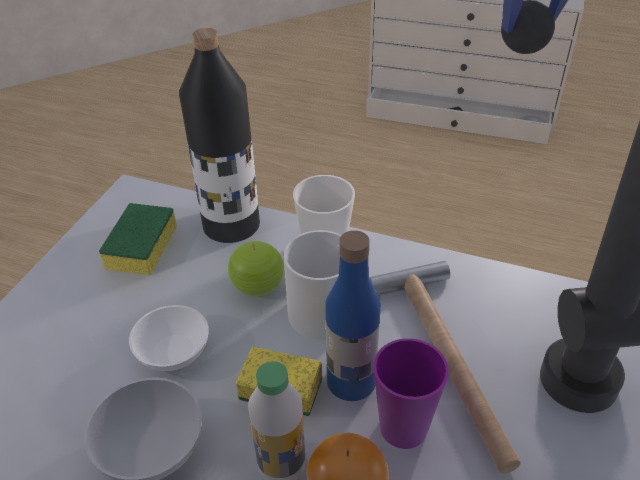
Compute the depth of the bottle at (277, 424) in camera coordinates. [millimetres] A rough figure will do.
Answer: 655
Hey, which is nearer the camera, the sponge at (138, 239) or the mug at (308, 291)?
Answer: mug
Could you check which is nearer to the camera, point (433, 180) or the bowl at (169, 337)?
Answer: bowl at (169, 337)
